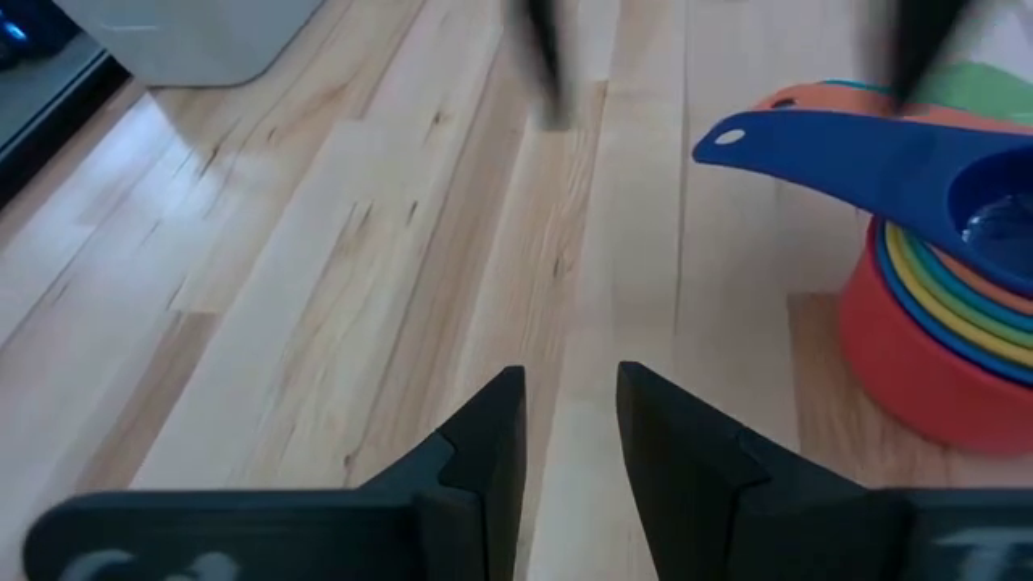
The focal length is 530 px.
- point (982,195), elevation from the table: 6.6 cm
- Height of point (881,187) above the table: 7.2 cm
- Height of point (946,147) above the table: 7.6 cm
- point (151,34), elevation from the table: 4.5 cm
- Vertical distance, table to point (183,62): 2.1 cm
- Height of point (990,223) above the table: 6.3 cm
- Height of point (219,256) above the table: 0.0 cm
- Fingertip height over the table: 9.1 cm
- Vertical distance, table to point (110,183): 0.0 cm
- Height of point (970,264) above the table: 6.8 cm
